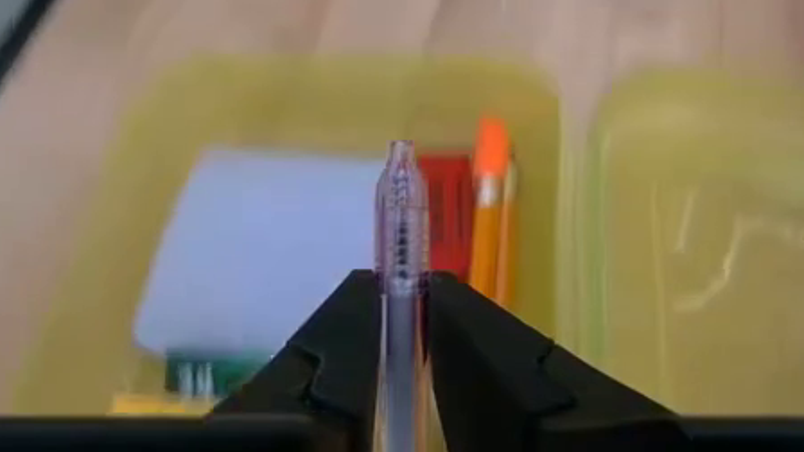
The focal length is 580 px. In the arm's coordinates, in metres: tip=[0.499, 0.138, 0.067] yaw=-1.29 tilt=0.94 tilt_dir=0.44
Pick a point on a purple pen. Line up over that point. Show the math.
Purple pen: at (402, 228)
Where the gripper would land: (408, 292)
Gap right in the image: about 0.001 m
Gap up in the image: about 0.011 m
Image right, in the arm's axes = (cos(yaw), sin(yaw)) = (cos(-1.29), sin(-1.29)) = (0.277, -0.961)
Image up, in the arm's axes = (-sin(yaw), cos(yaw)) = (0.961, 0.277)
Move = gap right * image right + gap up * image up = 0.001 * (0.277, -0.961) + 0.011 * (0.961, 0.277) = (0.011, 0.002) m
New position = tip + move = (0.499, 0.138) + (0.011, 0.002) = (0.510, 0.140) m
Length of the move = sqrt(0.011^2 + 0.002^2) = 0.011 m
Lined up before moving (within 0.02 m)? 0.011 < 0.02, so yes
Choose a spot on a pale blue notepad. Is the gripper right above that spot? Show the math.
Pale blue notepad: at (253, 248)
Where the gripper would land: (408, 292)
Gap right in the image: about -0.055 m
Gap up in the image: about 0.042 m
Image right, in the arm's axes = (cos(yaw), sin(yaw)) = (cos(-1.29), sin(-1.29)) = (0.277, -0.961)
Image up, in the arm's axes = (-sin(yaw), cos(yaw)) = (0.961, 0.277)
Move = gap right * image right + gap up * image up = -0.055 * (0.277, -0.961) + 0.042 * (0.961, 0.277) = (0.025, 0.064) m
New position = tip + move = (0.499, 0.138) + (0.025, 0.064) = (0.524, 0.202) m
Length of the move = sqrt(0.025^2 + 0.064^2) = 0.069 m
Lined up (within 0.02 m)? 0.069 >= 0.02, so no
